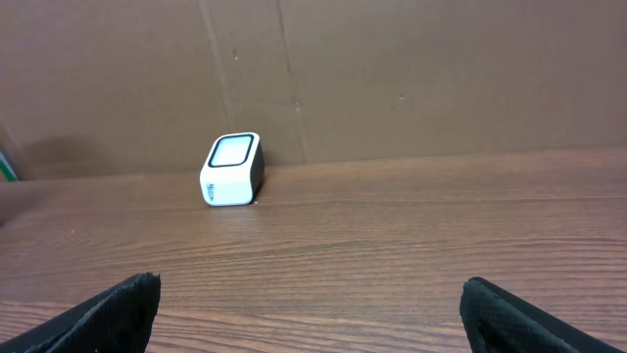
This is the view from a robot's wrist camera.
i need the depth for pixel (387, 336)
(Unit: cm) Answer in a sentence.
Pixel (387, 336) has a depth from the camera of 27.8 cm.
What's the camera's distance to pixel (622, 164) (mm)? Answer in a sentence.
The camera is separated from pixel (622, 164) by 474 mm.
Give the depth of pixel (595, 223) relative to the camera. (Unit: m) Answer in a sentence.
Along the camera's viewing axis, pixel (595, 223) is 0.368 m out.
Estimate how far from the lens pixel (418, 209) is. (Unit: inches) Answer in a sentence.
The estimated depth of pixel (418, 209) from the camera is 17.6 in.
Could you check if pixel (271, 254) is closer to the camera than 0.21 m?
no
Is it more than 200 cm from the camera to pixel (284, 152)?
no
